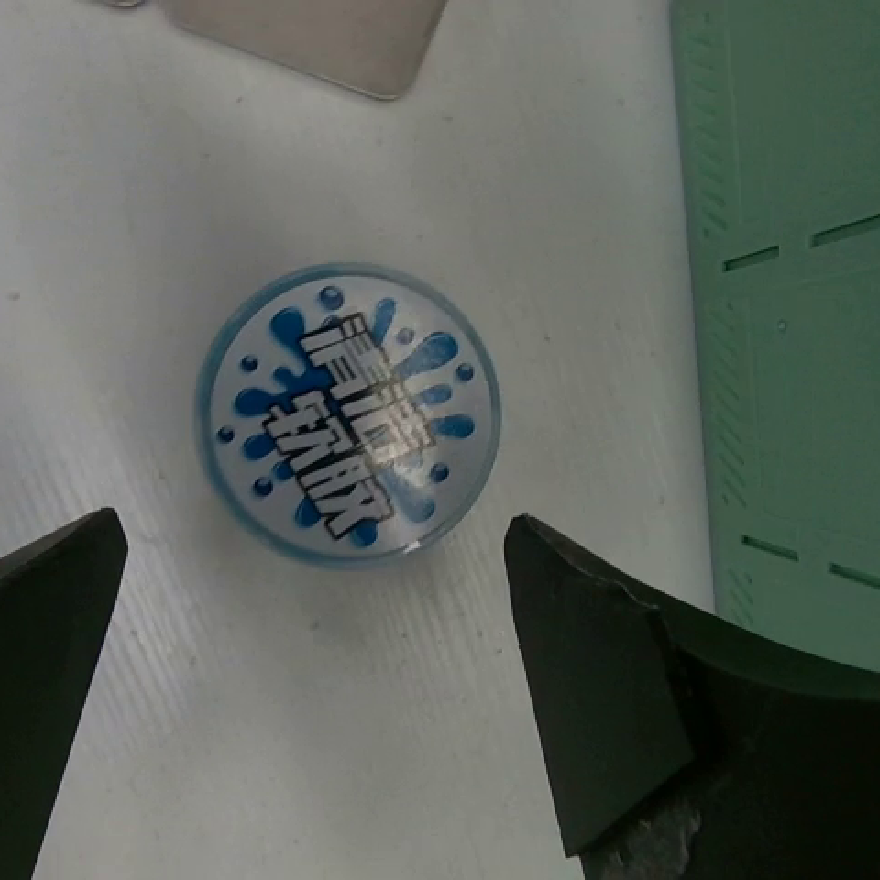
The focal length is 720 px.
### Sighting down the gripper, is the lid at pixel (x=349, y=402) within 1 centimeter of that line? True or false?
false

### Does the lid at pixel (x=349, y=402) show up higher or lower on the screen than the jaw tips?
higher

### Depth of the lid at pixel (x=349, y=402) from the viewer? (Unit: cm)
14.7

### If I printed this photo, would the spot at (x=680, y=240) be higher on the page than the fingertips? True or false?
true

